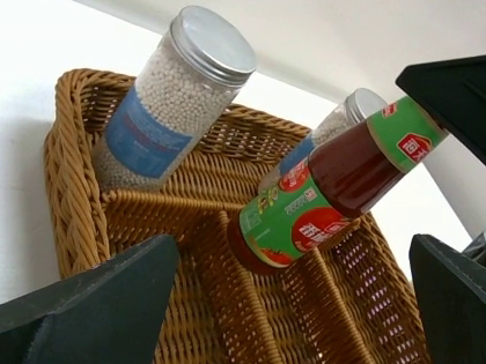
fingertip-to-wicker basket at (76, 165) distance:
188 mm
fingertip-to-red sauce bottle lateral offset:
23 mm right
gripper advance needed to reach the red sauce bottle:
82 mm
